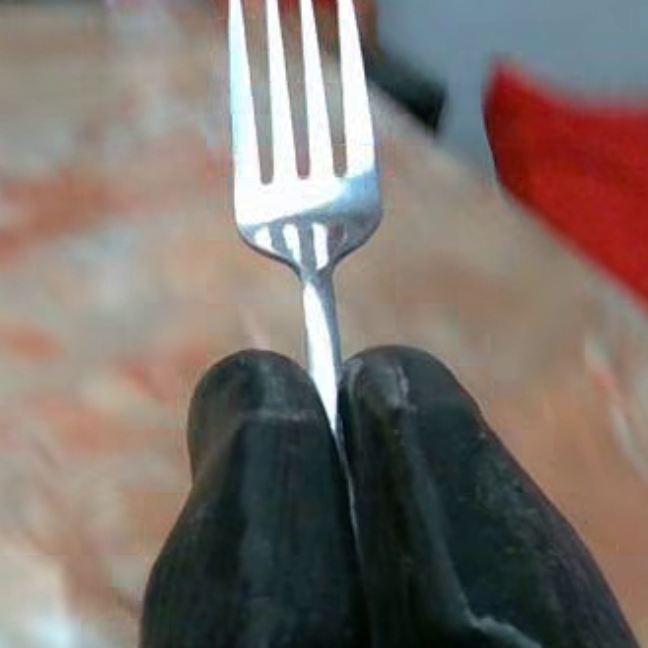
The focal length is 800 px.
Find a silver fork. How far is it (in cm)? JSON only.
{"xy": [310, 219], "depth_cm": 12.0}
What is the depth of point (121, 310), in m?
0.33
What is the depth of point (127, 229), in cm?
38.2
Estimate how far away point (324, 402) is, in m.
0.09
